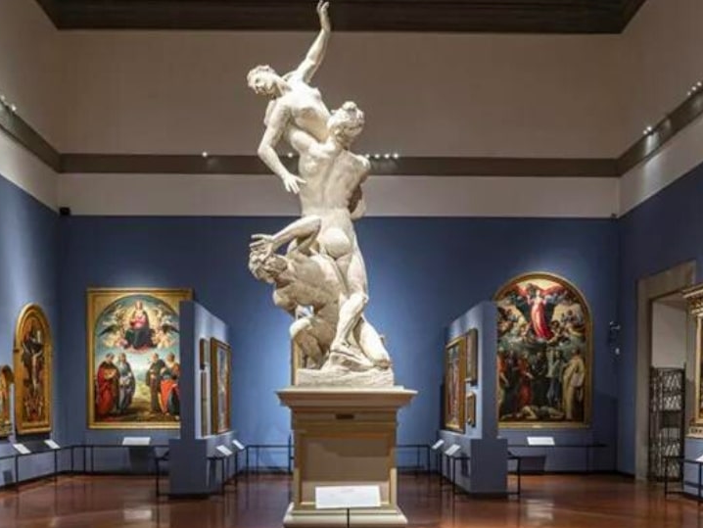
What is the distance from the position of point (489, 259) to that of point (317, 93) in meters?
11.3

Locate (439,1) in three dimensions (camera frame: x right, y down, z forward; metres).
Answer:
(2.09, -6.26, 21.18)

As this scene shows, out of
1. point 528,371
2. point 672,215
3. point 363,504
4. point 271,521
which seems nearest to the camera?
point 363,504

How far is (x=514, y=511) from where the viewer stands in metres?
13.4

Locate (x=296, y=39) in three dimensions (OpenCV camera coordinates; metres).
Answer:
(-1.33, -5.38, 21.24)

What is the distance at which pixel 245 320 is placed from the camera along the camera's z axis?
20.7 m

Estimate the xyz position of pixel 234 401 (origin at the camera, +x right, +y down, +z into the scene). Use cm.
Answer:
(-271, 318, 2042)

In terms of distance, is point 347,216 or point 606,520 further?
point 606,520

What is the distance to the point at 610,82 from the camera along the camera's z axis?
21.3m

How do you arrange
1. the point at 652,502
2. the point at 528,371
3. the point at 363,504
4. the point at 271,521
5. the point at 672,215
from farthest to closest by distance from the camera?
the point at 528,371
the point at 672,215
the point at 652,502
the point at 271,521
the point at 363,504

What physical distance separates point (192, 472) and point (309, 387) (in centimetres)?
696

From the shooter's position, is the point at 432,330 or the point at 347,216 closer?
the point at 347,216

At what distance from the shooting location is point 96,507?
44.7ft

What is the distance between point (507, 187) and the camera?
21051 millimetres

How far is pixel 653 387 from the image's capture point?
18.7 m

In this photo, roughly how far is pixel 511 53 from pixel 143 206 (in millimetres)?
9517

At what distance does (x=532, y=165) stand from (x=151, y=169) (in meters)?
9.03

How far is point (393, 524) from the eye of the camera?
28.5 feet

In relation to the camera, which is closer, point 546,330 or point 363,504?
point 363,504

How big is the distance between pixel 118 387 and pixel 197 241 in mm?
3814

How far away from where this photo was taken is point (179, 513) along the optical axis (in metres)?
12.9

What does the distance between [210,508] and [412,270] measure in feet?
29.3

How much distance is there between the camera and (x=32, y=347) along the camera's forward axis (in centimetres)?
1853
